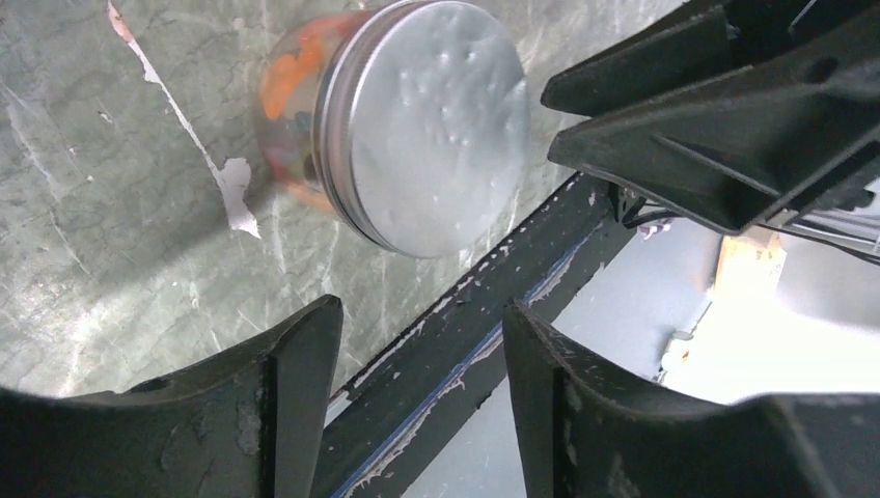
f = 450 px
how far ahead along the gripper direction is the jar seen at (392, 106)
Close to 3.1 cm.
